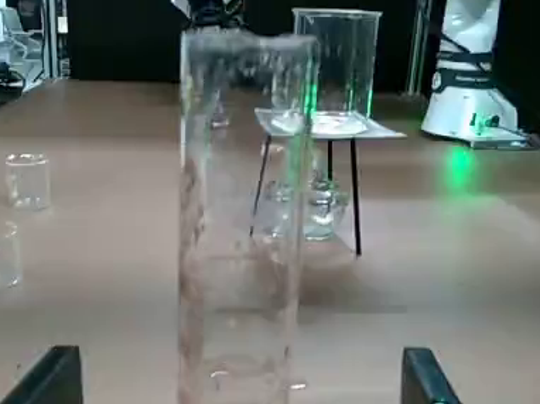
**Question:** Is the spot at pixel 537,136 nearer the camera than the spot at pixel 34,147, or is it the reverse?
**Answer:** spot at pixel 34,147

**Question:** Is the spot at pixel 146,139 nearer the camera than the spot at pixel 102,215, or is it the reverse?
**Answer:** spot at pixel 102,215

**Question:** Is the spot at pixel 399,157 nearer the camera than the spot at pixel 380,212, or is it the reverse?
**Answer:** spot at pixel 380,212

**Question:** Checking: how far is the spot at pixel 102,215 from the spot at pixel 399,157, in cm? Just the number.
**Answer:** 56.3

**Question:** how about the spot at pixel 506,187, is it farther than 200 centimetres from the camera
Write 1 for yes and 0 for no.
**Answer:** 0

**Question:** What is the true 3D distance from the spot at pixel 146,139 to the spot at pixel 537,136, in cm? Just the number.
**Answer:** 85.2

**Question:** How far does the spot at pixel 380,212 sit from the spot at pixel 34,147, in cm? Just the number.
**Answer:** 58.7

